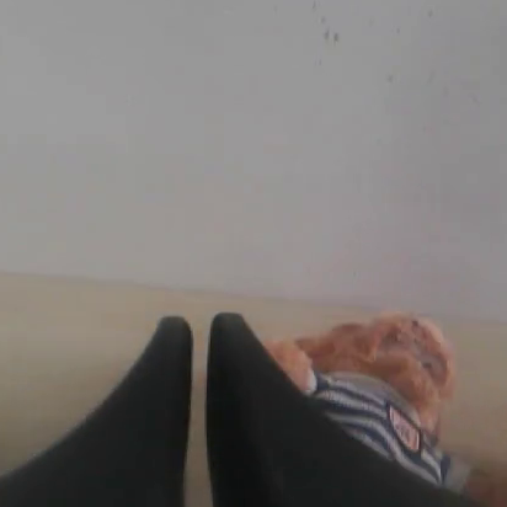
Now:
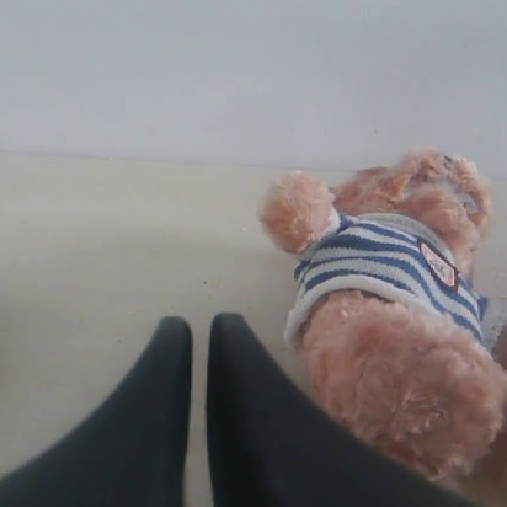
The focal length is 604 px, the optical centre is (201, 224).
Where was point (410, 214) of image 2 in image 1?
[380, 376]
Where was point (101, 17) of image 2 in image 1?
[108, 163]
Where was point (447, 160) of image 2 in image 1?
[414, 324]
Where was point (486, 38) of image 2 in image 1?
[451, 199]
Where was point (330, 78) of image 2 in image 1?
[312, 224]
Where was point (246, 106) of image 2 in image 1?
[236, 245]
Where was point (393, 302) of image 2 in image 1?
hidden
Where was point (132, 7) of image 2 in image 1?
[136, 156]
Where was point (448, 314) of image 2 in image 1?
hidden
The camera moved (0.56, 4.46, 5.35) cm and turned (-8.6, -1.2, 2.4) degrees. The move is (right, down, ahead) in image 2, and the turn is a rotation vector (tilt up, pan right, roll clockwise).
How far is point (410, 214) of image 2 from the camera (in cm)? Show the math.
In image 1: (380, 376)
Lens distortion: small
With the camera's turn undone = (380, 376) rotated by (8.6, 1.2, -2.4) degrees = (393, 275)
Disparity in y = 275 − 214 = 61 px
Pixels from centre = 275 − 224 = 51 px
Depth = (focal length × move down − pixels from centre × move ahead) / disparity = (604 × 4.46 − 51 × 5.35) / 61 = (2693.84 − 272.85) / 61 = 2420.99 / 61 = 39.7 cm
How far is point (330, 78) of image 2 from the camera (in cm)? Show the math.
In image 1: (312, 224)
Lens distortion: small
With the camera's turn undone = (312, 224) rotated by (8.6, 1.2, -2.4) degrees = (325, 127)
Disparity in y = 127 − 78 = 49 px
Pixels from centre = 127 − 224 = -97 px
Depth = (focal length × move down − pixels from centre × move ahead) / disparity = (604 × 4.46 − (-97) × 5.35) / 49 = (2693.84 − (-518.95)) / 49 = 3212.79 / 49 = 65.6 cm
